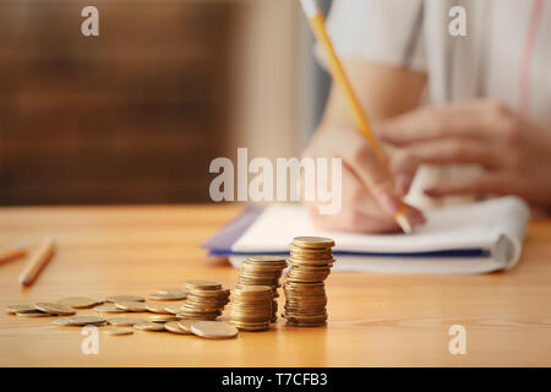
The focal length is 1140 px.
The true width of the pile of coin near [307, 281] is twenty-two millimetres.
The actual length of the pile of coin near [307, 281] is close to fifty-three millimetres.
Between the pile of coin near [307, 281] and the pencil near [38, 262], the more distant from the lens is the pencil.
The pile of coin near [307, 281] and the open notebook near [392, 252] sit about one hundred eighty millimetres from each other.
